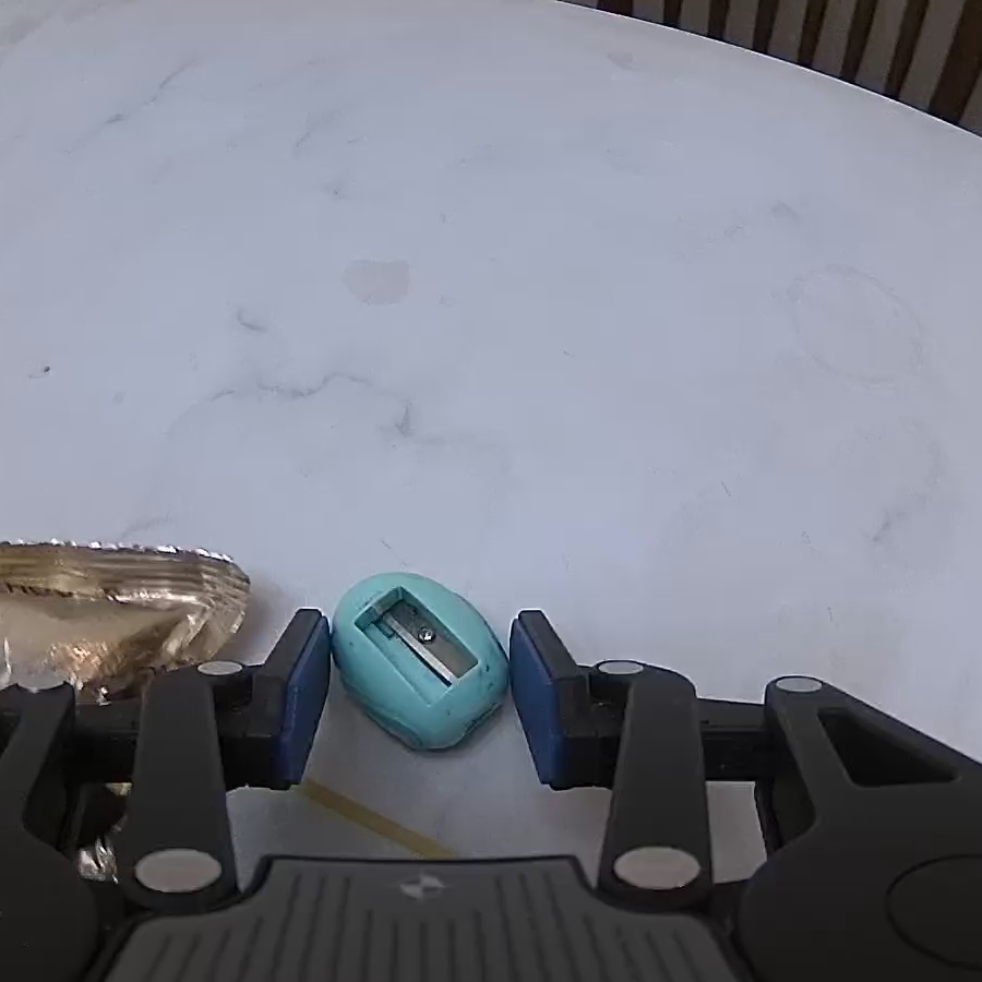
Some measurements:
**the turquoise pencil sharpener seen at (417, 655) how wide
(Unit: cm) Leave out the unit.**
3.4

